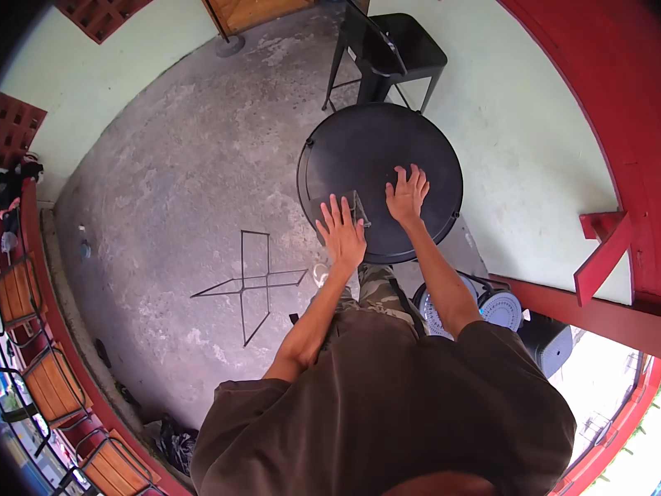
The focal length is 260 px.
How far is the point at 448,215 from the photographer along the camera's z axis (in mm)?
633

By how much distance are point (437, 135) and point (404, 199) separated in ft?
0.905

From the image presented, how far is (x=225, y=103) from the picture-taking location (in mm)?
1343

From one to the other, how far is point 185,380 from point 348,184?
1742 mm

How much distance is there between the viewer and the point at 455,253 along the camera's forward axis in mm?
1422

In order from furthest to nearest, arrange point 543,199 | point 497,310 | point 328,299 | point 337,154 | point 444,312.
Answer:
point 497,310 → point 543,199 → point 337,154 → point 328,299 → point 444,312

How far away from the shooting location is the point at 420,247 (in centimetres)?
47.7

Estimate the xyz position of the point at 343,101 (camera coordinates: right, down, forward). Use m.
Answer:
(0.064, -0.900, 1.376)

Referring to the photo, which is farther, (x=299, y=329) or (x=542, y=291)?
(x=542, y=291)

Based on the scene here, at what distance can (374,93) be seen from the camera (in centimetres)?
75.0

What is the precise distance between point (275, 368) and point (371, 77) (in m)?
0.830

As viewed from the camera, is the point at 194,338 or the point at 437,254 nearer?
the point at 437,254

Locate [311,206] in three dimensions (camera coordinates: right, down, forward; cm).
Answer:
(-4.9, -10.7, 64.6)

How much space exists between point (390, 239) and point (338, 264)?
0.190 m

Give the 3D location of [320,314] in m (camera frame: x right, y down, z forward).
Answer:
(-0.020, 0.119, 0.446)

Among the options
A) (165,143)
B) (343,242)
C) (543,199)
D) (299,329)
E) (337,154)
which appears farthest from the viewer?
(165,143)

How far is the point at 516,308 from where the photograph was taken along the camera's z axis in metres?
0.928

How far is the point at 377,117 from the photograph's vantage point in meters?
0.620

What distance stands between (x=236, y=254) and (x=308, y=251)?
16.41 inches

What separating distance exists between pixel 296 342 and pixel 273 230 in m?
1.047

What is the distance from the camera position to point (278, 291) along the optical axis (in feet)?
4.532

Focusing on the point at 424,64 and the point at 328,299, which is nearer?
the point at 328,299

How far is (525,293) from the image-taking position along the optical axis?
1.090m
